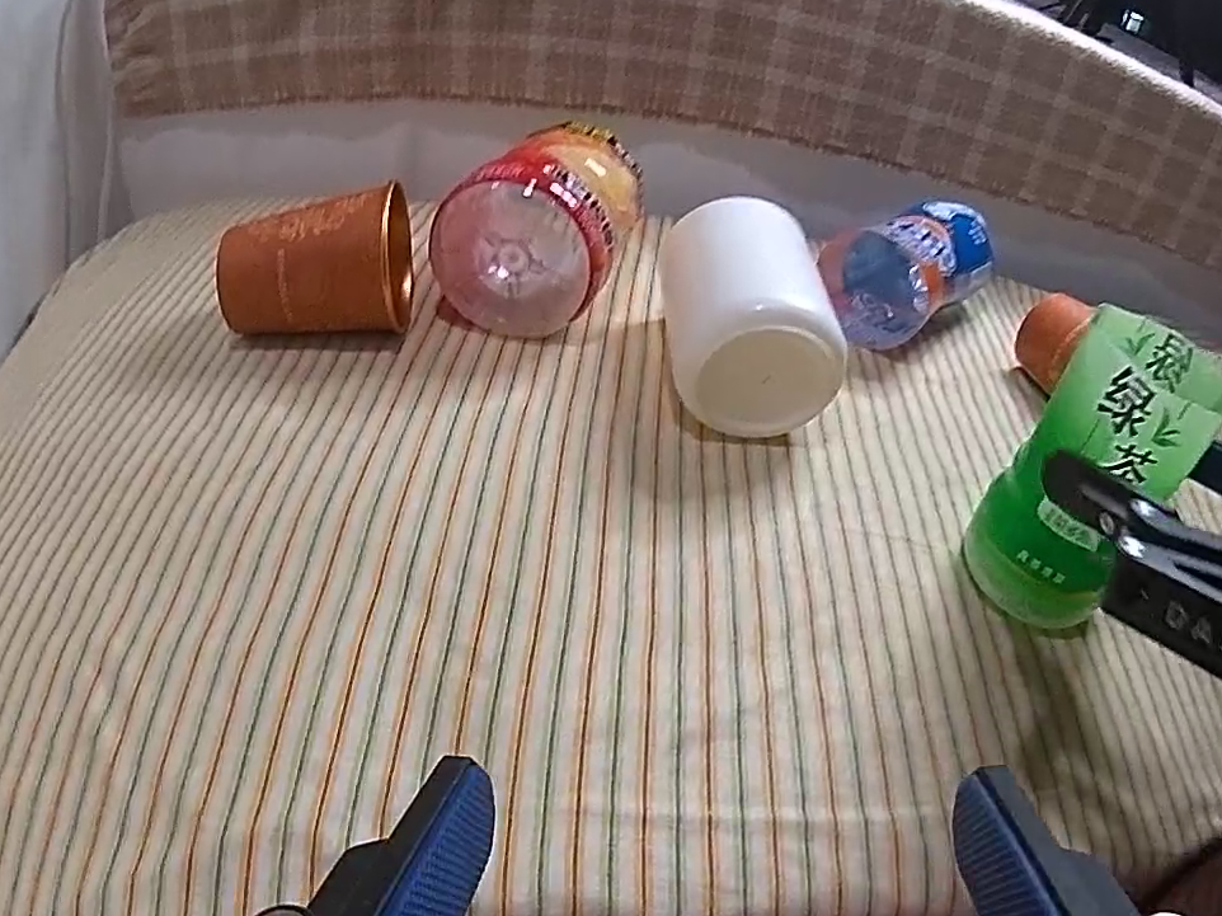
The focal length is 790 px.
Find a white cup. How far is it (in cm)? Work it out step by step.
Pixel: (757, 344)
Endpoints: (668, 346), (824, 288)
Size in pixels = √((824 - 668)² + (346 - 288)²) = 166 px
Physical size ≈ 6.5 cm
Depth = focal length × physical size / size in pixels = 790 × 6.5 / 166 = 30.9 cm
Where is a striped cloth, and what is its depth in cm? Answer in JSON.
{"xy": [200, 591], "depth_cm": 22.1}
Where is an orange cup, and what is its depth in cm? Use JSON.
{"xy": [333, 264], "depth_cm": 27.7}
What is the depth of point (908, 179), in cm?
45.7
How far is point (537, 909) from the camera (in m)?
0.187
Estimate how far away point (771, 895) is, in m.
0.203
